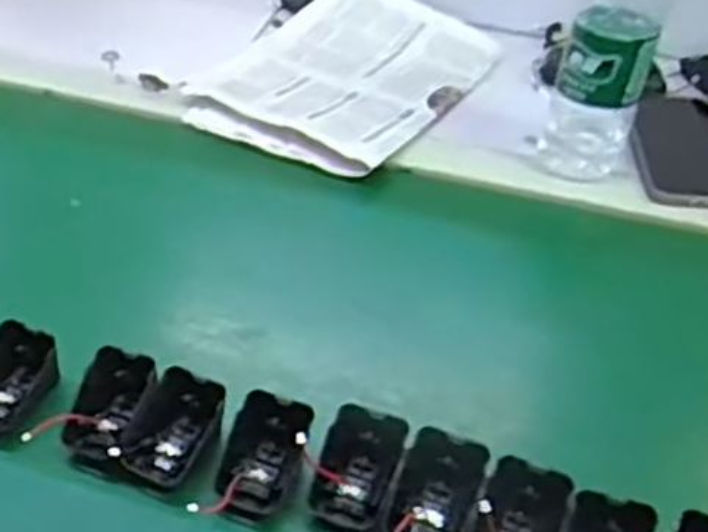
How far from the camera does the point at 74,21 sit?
987 mm

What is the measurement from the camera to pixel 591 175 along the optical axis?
2.815 ft

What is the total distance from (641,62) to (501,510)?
376 mm

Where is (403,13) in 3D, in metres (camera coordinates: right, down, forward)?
(0.044, -0.246, 1.019)

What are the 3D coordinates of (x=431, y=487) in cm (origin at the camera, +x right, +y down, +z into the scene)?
(4.4, 12.8, 56.5)

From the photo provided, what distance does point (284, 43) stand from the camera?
975mm

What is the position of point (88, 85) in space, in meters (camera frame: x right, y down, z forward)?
(-0.246, -0.166, 0.902)

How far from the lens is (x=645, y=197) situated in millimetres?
825

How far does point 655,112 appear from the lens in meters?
0.908

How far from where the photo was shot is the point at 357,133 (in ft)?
2.770

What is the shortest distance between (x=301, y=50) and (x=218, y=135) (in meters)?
0.159

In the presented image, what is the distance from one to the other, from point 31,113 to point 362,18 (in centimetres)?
34.2

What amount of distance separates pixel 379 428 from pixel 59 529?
0.189 meters

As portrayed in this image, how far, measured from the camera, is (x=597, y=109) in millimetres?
813

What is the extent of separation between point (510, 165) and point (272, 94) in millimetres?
218

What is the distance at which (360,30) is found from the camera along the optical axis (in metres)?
1.008

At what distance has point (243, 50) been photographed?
0.961 m

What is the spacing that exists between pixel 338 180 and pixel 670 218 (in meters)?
0.259
